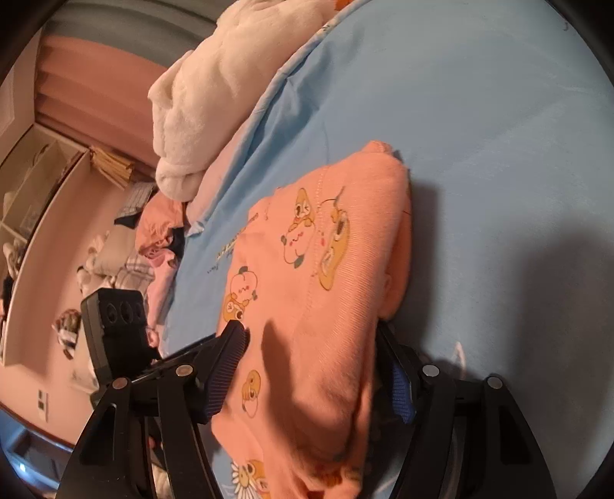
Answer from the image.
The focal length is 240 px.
what is distance of the spot at pixel (214, 401) to the camera
In mm, please. A rough figure will do. Tell me briefly.

71 millimeters from the camera.

Has the spot at pixel (251, 127) got more than 100 millimeters of space between it and the camera? Return a boolean.

True

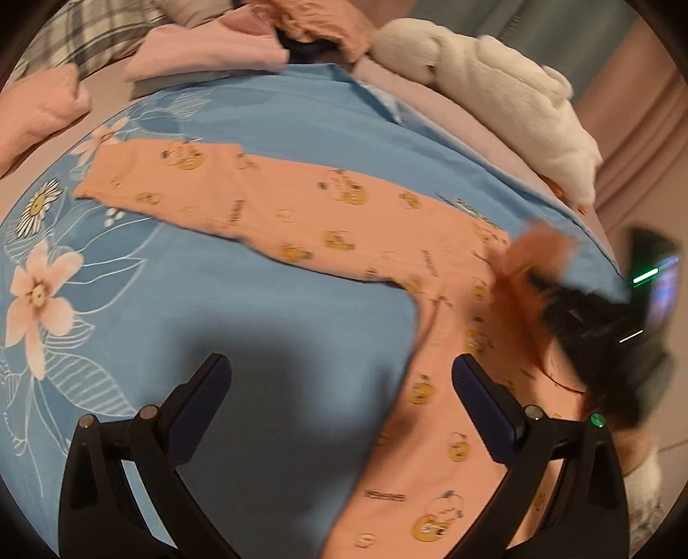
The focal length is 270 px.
what is distance of the spot at pixel (126, 223) to the camera
In mm, please. A rough figure will do. Tell me briefly.

179 millimeters from the camera.

Has the spot at pixel (169, 376) got more than 60 millimeters of space between it and the camera? Return a boolean.

True

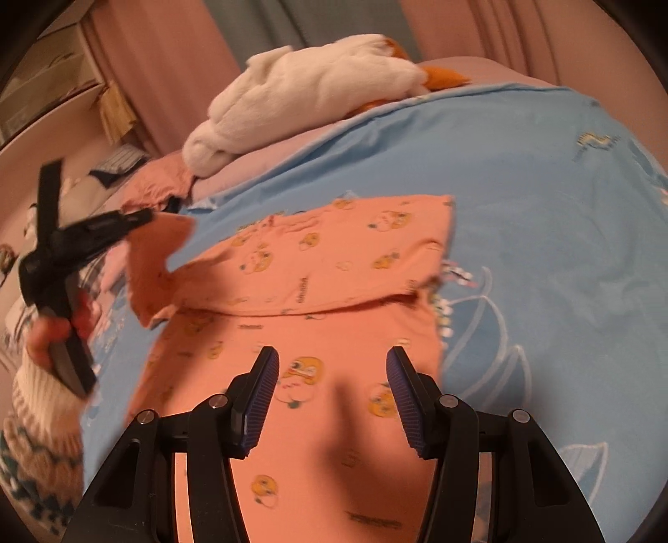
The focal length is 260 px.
what is distance of the spot at pixel (281, 68) to the camera
In mm, please. A rough figure will do. Tell me briefly.

330 millimeters from the camera.

Has the spot at pixel (364, 80) got more than 100 millimeters of space between it and the camera? Return a boolean.

True

